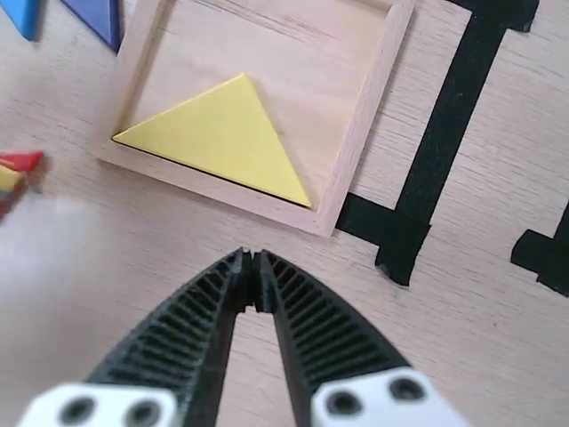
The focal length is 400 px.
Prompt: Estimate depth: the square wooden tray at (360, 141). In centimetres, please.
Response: 19.0

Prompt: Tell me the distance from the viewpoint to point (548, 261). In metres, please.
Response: 0.200

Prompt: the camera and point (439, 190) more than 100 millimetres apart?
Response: yes

